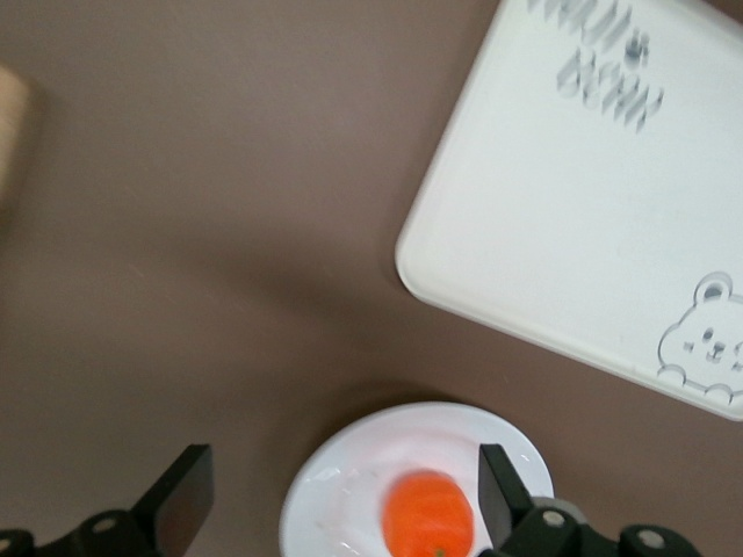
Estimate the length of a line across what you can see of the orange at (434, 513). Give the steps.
True size ≈ 7.3 cm
Edge pixels: (382, 513), (471, 513)
Apparent size = 471 - 382 = 89 px
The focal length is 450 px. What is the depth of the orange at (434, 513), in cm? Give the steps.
Depth = focal length × true size / apparent size = 450 × 7.3 / 89 = 36.9 cm
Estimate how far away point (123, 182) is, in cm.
30.3
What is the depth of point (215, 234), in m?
0.320
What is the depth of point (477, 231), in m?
0.342
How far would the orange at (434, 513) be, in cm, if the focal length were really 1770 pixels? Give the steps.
Depth = focal length × true size / apparent size = 1770 × 7.3 / 89 = 145.2 cm
